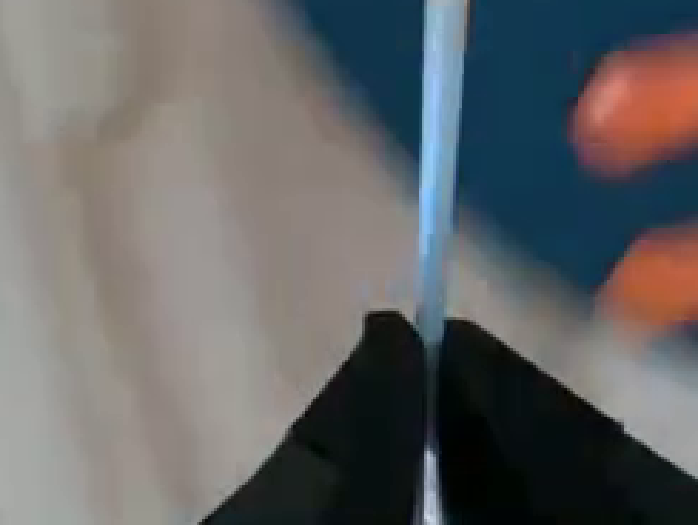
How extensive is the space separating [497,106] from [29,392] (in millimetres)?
150

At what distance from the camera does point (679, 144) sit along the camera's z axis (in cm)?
22.4

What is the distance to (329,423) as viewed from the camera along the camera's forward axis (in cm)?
7.7

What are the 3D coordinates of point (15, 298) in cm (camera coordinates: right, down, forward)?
(-9.2, 1.0, 25.4)

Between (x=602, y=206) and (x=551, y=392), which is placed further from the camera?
(x=602, y=206)

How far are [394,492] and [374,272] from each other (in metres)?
0.177

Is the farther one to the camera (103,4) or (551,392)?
(103,4)

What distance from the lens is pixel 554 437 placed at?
7.4 centimetres

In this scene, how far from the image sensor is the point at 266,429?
256 mm

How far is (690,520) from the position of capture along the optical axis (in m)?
0.062

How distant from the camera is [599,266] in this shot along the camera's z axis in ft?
0.769

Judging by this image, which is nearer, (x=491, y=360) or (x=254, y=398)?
(x=491, y=360)

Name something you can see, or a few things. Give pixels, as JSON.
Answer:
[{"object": "thin orange-handled utensil", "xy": [443, 4]}]

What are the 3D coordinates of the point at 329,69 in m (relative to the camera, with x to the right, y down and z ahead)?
(-0.005, -0.049, 0.231)

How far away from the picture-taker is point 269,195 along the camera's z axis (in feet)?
0.791

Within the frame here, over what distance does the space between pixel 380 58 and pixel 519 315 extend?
0.247 feet

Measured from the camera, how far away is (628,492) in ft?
0.216

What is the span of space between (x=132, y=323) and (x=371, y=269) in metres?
0.067
